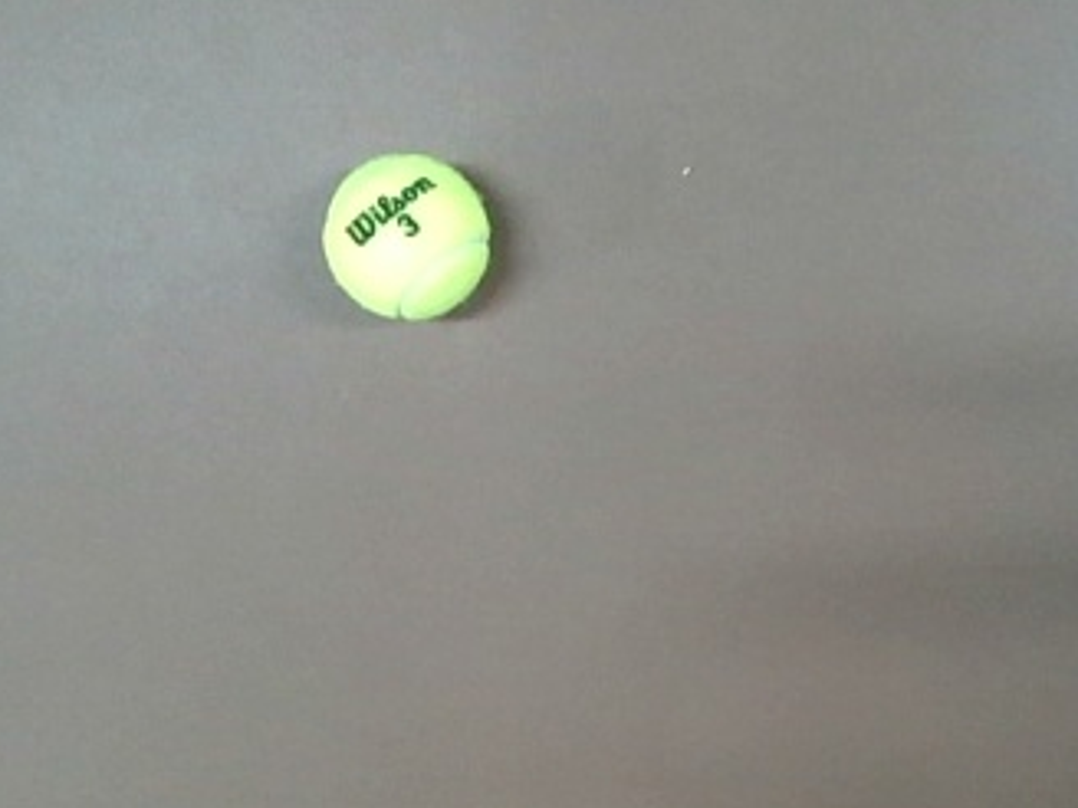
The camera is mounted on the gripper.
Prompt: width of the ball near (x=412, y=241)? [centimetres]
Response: I'd estimate 7.0 cm.

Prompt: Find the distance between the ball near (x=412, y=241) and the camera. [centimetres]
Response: Close to 51.8 cm.

